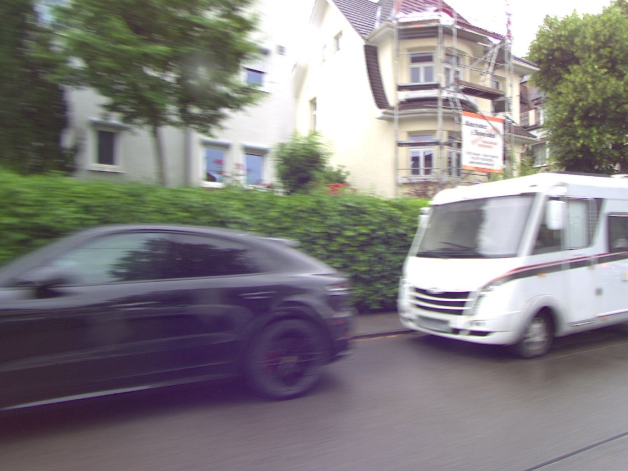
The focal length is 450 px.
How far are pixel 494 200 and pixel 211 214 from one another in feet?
15.0

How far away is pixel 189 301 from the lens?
4.00m

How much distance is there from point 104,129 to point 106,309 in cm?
839

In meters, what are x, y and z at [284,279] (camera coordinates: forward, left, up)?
(4.41, 0.28, -0.41)

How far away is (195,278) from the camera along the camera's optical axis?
4157 millimetres

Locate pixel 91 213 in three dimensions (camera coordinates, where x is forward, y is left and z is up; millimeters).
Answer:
(6957, 3320, 312)

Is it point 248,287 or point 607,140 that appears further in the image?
point 607,140

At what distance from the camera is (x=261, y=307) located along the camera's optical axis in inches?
167

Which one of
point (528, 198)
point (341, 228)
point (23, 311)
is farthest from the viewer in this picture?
point (341, 228)

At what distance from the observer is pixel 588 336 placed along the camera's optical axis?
7.22m

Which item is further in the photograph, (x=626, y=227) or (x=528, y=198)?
(x=626, y=227)

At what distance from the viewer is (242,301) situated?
412cm

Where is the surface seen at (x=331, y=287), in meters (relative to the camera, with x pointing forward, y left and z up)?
(4.82, -0.19, -0.54)

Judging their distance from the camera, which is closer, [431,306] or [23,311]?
[23,311]

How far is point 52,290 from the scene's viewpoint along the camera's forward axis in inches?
142

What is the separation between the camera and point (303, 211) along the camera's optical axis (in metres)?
8.58

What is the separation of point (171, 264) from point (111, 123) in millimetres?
8031

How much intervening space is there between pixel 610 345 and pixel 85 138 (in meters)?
11.0

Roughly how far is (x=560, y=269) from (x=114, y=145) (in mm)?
9836

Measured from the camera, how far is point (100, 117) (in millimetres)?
10662

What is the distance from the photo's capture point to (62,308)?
3.54 metres

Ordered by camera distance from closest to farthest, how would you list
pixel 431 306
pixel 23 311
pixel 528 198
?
pixel 23 311, pixel 528 198, pixel 431 306

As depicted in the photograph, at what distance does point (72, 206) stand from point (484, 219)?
7072 mm
